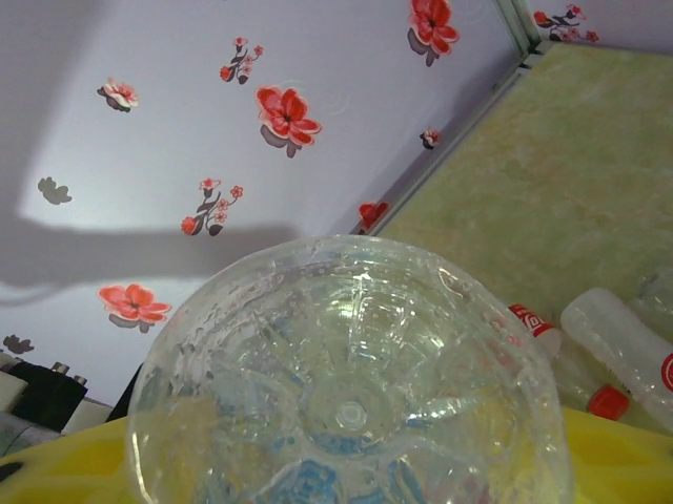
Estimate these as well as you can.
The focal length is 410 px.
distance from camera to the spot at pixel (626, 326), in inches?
Roughly 13.9 inches.
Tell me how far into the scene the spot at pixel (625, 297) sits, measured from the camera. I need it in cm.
Roughly 41.4 centimetres.
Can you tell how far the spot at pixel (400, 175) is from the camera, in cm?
Roughly 77.1 centimetres.
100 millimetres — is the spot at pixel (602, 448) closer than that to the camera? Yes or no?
Yes.
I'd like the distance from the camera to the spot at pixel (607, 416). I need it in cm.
Roughly 34.5 centimetres.
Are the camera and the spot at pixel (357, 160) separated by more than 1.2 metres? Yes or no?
No.
